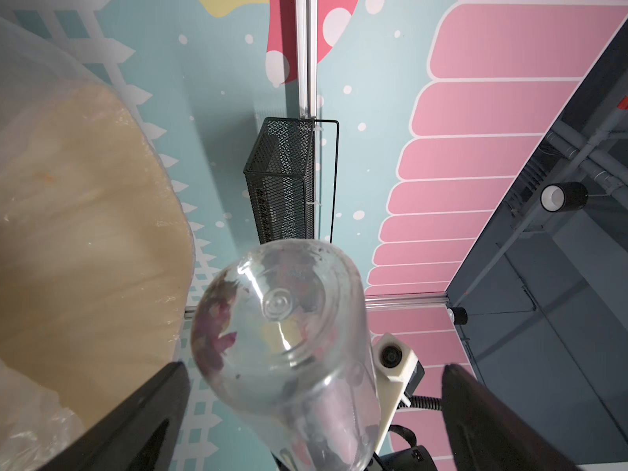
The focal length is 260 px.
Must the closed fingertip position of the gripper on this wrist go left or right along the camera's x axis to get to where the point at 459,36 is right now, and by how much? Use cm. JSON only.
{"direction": "right", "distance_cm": 23.2}

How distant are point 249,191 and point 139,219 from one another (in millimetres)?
140

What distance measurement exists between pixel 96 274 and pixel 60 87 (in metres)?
0.21

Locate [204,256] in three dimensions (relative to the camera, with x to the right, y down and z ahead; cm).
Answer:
(-31.1, 5.5, 74.9)

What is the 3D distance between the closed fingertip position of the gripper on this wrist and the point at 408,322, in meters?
0.94

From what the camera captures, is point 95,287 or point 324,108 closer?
point 95,287

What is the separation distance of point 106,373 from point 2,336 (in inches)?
4.48

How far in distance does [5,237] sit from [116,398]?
7.42 inches

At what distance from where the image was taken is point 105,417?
0.226ft

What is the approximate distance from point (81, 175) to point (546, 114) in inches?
29.68

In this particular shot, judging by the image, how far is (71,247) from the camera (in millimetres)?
272

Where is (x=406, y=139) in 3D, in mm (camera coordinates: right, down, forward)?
(191, -186, 542)

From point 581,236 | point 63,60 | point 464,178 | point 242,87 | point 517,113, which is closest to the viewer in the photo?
point 63,60

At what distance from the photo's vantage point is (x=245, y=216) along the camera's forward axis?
0.66 m

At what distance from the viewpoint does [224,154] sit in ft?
1.72

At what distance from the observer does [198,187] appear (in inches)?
22.64

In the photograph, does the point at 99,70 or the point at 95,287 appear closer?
the point at 95,287

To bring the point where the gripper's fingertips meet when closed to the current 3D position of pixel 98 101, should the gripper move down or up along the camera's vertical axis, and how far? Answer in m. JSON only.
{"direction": "up", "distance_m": 0.133}

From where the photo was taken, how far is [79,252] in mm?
277

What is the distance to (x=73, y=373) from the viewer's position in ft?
0.76

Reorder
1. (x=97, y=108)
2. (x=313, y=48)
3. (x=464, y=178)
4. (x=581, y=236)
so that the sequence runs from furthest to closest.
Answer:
(x=581, y=236), (x=464, y=178), (x=313, y=48), (x=97, y=108)

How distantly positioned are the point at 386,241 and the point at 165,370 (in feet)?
2.42

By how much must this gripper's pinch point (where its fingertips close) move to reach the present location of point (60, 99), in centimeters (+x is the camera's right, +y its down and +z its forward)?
(-13.9, -11.8, 4.5)

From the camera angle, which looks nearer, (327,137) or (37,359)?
(37,359)

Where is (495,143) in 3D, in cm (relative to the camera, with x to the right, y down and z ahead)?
(39.1, -18.5, 56.4)

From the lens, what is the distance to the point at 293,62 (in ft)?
1.37

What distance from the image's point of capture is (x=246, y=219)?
66.1 cm
